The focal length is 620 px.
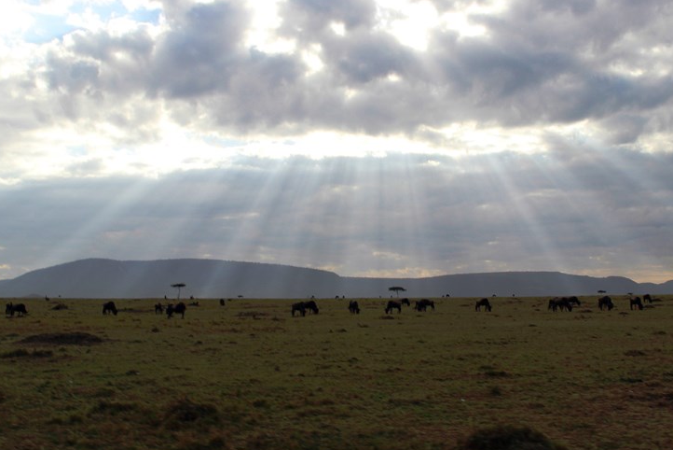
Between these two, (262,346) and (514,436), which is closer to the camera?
(514,436)

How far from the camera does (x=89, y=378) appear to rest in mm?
21084

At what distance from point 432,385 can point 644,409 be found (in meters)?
6.29

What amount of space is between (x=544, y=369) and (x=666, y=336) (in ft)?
53.0

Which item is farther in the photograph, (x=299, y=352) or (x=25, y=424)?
(x=299, y=352)

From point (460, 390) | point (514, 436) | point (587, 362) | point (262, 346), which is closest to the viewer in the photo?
point (514, 436)

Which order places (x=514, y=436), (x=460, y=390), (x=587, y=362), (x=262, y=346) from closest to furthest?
1. (x=514, y=436)
2. (x=460, y=390)
3. (x=587, y=362)
4. (x=262, y=346)

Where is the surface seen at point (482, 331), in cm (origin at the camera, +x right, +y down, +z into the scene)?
(942, 691, 3944)

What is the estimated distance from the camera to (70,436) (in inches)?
533

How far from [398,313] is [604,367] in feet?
139

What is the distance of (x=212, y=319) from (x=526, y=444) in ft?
142

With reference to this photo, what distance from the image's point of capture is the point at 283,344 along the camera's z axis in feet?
104

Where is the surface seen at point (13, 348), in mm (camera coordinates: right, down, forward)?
(-14976, 5753, 29035)

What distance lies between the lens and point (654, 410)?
1612cm

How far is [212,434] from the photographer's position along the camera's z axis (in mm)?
13453

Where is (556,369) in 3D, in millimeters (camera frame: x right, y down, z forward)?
(8256, 5402, 22777)

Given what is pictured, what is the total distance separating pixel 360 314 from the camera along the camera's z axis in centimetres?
6348

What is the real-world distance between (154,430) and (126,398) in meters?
4.04

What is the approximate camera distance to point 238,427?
14.3 meters

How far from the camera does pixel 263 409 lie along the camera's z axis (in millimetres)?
16154

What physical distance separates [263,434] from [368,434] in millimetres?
2329

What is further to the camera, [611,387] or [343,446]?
[611,387]

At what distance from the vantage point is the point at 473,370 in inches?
893
